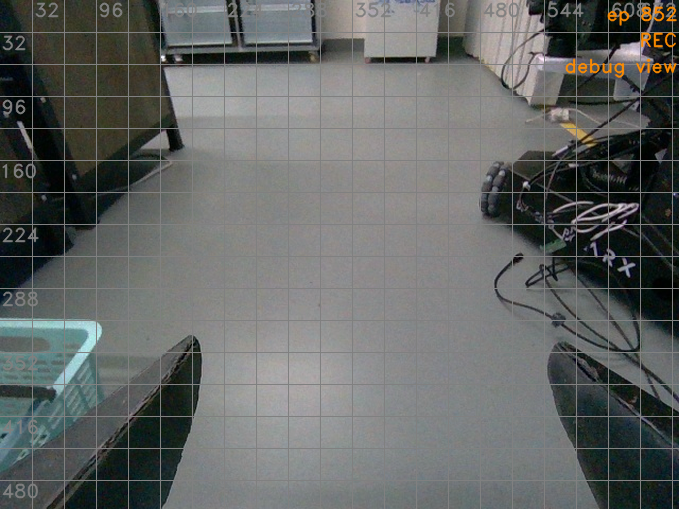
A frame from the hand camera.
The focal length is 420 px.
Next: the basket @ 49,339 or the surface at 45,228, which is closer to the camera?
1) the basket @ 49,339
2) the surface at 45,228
1

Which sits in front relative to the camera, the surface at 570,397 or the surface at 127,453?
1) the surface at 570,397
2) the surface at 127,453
2

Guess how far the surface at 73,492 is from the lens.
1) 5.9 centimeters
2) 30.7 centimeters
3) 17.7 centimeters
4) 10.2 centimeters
1

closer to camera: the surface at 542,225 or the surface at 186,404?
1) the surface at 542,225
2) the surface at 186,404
2

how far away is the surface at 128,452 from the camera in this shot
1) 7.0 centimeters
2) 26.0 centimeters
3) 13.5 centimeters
1

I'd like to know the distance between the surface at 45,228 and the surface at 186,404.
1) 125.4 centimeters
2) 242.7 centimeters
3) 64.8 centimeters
1

